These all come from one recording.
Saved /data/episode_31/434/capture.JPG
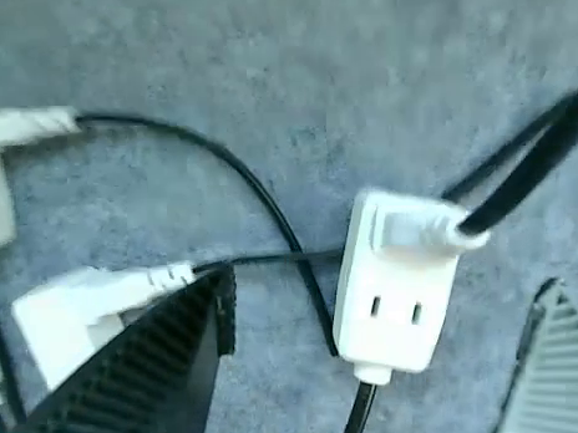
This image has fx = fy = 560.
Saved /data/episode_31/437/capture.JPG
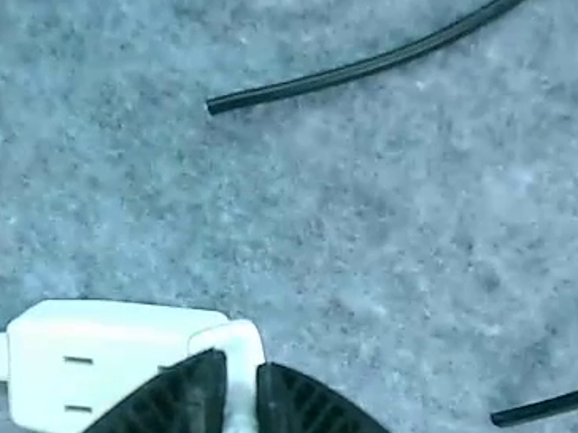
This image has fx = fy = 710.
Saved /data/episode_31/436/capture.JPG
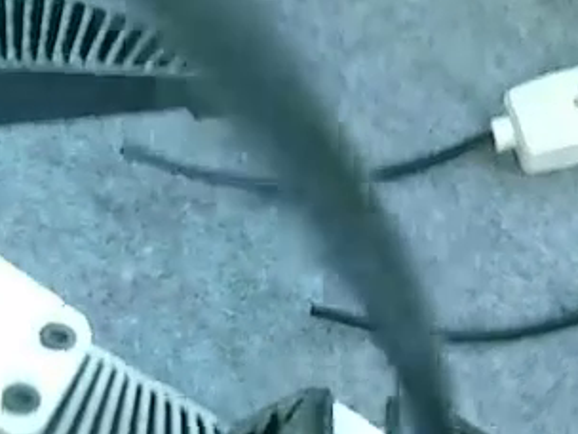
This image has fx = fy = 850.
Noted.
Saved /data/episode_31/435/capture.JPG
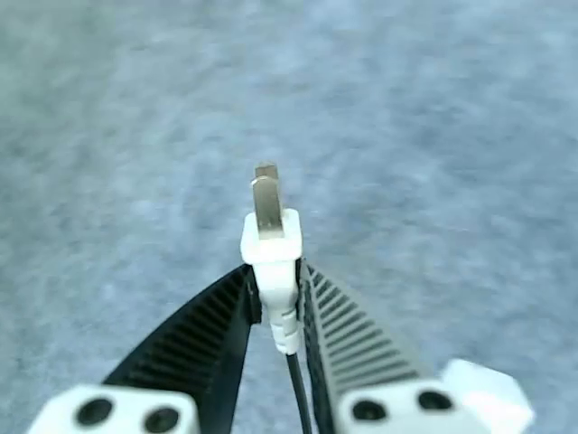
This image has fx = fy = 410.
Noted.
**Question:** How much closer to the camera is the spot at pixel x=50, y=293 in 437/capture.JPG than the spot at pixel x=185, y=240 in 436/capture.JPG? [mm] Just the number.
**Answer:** 115

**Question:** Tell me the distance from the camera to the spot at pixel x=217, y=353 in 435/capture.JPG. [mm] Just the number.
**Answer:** 92

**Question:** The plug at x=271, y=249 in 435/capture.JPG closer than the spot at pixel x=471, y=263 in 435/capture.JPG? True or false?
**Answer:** true

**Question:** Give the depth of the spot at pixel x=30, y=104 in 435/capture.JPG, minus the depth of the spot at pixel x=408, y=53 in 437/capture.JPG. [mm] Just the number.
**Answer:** -28

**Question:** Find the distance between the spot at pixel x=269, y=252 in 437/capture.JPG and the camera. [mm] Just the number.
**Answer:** 166

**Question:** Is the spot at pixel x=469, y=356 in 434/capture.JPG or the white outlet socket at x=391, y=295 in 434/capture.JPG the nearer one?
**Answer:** white outlet socket at x=391, y=295 in 434/capture.JPG

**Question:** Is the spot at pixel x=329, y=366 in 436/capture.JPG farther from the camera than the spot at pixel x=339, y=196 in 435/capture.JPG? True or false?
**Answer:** true

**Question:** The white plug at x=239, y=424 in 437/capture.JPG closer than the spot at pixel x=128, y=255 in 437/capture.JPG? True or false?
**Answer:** true

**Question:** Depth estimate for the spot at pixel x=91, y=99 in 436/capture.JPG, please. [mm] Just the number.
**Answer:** 155

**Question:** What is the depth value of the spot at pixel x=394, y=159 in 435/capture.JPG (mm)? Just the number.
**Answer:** 125

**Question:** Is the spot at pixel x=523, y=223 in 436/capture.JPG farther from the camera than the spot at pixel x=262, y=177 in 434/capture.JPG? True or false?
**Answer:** true

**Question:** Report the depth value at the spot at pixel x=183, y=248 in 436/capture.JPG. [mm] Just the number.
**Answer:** 289

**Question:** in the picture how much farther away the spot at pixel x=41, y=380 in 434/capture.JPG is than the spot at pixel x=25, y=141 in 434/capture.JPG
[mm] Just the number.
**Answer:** 36

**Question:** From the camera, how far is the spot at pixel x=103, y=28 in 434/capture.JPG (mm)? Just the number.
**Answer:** 183

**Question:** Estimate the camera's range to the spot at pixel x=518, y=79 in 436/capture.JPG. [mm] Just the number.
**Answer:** 311

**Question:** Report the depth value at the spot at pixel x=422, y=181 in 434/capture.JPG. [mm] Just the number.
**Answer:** 178

